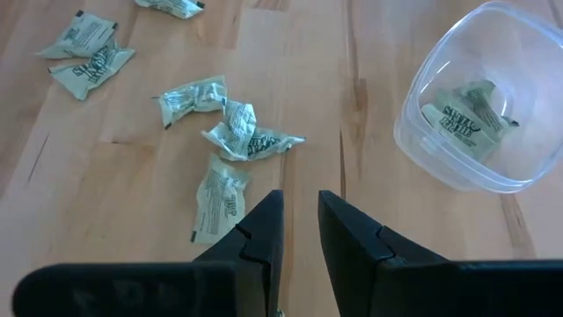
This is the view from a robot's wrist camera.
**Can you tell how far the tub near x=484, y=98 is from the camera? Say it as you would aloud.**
Twenty-two centimetres

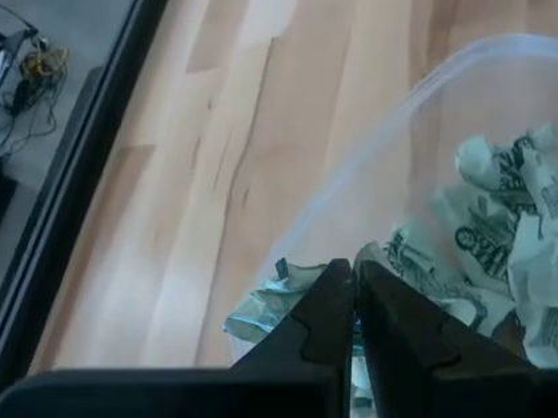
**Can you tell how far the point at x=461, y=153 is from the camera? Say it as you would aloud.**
Fourteen centimetres

